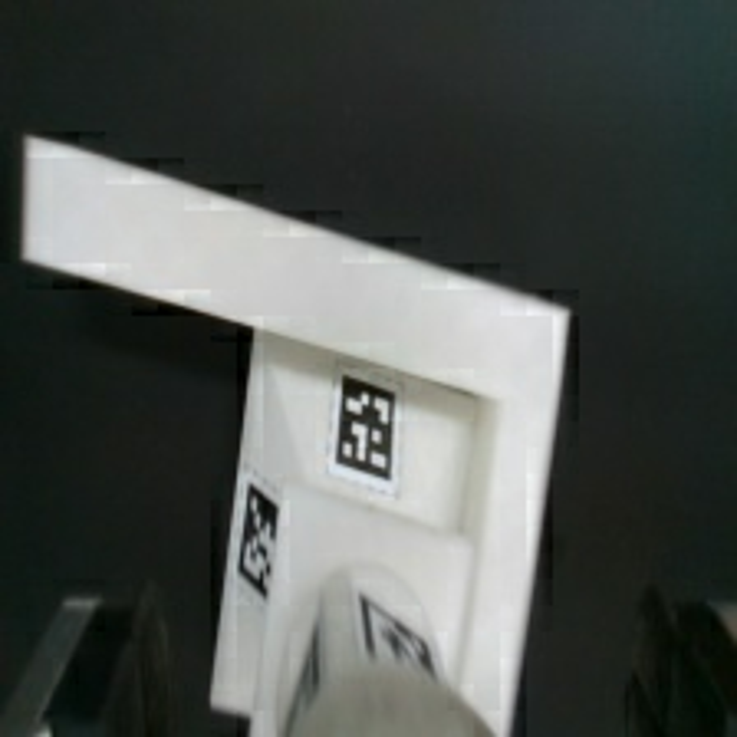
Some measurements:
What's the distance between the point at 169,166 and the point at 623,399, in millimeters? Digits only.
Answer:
187
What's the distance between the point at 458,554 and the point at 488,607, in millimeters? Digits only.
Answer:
48
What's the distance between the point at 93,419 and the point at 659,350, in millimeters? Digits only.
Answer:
225
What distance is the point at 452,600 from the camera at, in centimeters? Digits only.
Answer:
15
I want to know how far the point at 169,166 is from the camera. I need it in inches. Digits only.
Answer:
7
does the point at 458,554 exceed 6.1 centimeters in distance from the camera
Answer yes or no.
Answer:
yes
